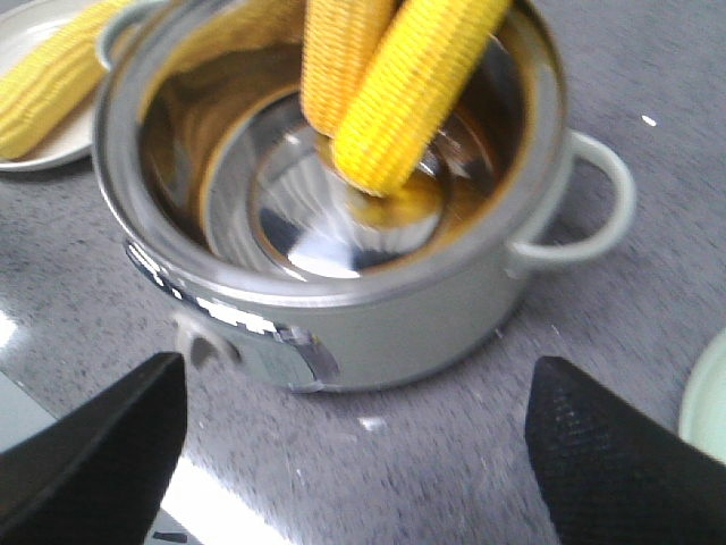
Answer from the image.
1. left or right for the corn at pixel (59, 73)
left
2. How far left or right should I steer the arm to line up with the pot at pixel (323, 286) (meters)? Number only. Positive means right.
-0.017
3. what's the forward distance to the pot at pixel (323, 286) from the fingertips along the gripper's pointing direction
Use meters. Number only.
0.113
4. Give me the depth of the corn at pixel (59, 73). Use meters. Number only.
0.441
5. In the wrist cam, what up/down offset separates the end effector's pointing axis from the corn at pixel (59, 73) (meters)? Number only. Use signs: + is up.
0.048
